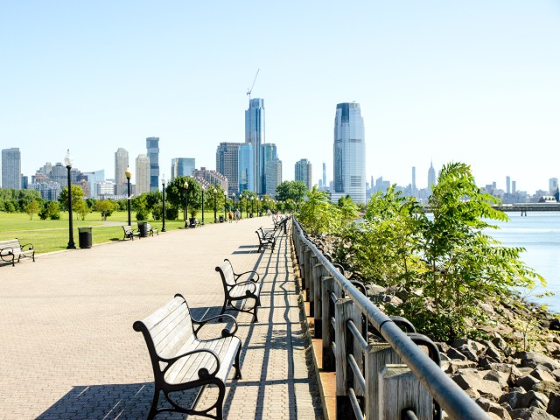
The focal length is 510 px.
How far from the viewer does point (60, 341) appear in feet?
22.9

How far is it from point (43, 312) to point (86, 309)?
28.1 inches

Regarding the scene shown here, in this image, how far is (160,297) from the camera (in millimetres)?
10453

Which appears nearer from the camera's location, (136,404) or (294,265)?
(136,404)

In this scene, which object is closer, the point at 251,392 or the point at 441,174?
the point at 251,392

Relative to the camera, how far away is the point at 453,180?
24.4ft

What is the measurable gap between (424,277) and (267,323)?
102 inches

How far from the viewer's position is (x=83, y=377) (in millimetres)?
5484

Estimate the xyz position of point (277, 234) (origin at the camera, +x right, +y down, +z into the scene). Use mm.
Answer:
(-157, 1722, 36156)

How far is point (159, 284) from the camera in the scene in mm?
12211

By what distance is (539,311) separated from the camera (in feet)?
43.0

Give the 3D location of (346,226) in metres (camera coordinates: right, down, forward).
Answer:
(2.59, 0.63, 19.55)

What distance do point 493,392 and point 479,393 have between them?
0.19 meters

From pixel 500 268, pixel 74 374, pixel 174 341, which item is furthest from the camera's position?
pixel 500 268

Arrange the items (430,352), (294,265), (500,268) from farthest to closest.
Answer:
(294,265), (500,268), (430,352)

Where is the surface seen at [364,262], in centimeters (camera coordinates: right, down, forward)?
(212, 133, 1270)

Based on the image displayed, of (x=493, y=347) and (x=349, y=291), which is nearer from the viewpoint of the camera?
(x=349, y=291)

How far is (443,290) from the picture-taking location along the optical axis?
25.6ft

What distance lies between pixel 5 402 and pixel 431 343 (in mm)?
4298

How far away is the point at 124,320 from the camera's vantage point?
8.29m

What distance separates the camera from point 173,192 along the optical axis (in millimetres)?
67688

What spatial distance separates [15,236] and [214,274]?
22.9 m

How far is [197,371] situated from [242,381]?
39.6 inches
